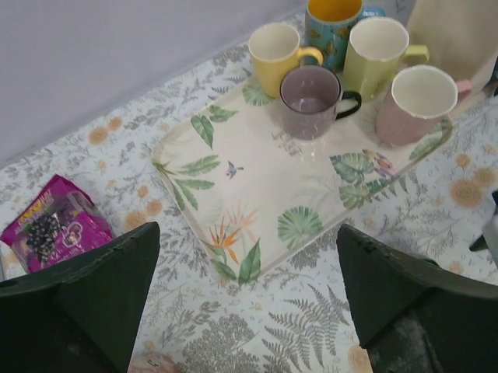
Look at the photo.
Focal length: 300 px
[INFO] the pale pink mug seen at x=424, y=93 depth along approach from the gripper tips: 300 millimeters
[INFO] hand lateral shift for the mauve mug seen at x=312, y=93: right by 105 millimeters
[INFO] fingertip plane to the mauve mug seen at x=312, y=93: 375 millimeters
